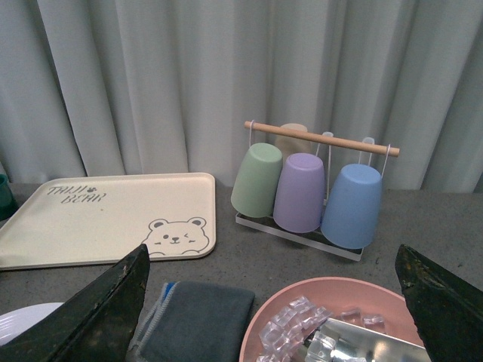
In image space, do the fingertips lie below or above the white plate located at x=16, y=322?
above
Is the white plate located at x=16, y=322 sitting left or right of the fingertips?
left
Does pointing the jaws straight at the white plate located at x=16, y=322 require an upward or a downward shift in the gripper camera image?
down
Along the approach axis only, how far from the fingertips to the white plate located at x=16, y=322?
around 15.1 cm
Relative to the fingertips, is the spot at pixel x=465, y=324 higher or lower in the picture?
lower
